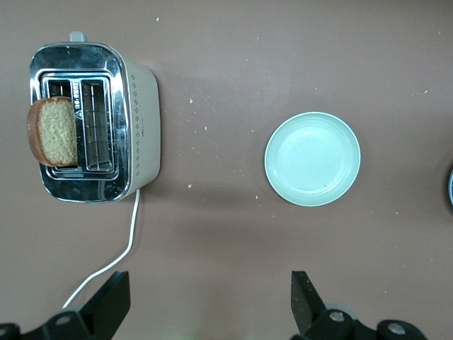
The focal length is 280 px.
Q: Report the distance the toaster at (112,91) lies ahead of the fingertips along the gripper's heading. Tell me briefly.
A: About 0.259 meters along the axis.
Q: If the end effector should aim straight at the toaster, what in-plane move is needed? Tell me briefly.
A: About 0.165 meters to the left and 0.162 meters up.
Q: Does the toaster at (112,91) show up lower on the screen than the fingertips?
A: No.
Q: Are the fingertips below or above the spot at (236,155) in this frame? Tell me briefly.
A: The fingertips appear below the spot at (236,155) in the frame.
